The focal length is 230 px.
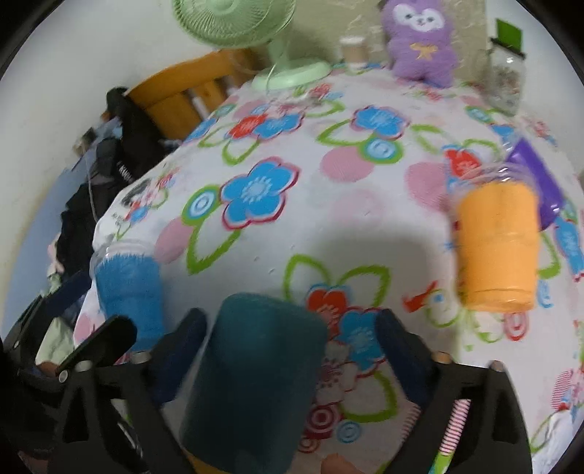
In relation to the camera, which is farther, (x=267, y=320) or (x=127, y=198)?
(x=127, y=198)

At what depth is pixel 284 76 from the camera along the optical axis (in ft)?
1.111

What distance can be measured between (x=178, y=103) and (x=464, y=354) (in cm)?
92.0

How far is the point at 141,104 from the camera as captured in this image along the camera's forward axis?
2.002ft

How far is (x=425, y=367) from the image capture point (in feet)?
0.208

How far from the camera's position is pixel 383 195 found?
0.178 meters

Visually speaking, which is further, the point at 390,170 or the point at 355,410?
the point at 390,170

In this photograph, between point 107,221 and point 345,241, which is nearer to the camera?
point 345,241

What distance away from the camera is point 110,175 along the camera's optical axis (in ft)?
2.071

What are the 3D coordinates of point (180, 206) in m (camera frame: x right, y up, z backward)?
(-0.132, 0.053, -0.245)

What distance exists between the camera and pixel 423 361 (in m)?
0.066

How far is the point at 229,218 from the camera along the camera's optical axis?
211 mm

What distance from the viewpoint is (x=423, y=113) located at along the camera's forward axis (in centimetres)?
22.3

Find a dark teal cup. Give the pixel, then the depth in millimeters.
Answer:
(252, 379), 86 millimeters

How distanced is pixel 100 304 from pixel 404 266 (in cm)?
24.3

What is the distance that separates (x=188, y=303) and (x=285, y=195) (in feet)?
0.431

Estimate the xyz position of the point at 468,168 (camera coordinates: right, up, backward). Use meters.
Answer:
(0.184, 0.083, -0.166)

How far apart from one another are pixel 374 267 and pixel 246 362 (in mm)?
107
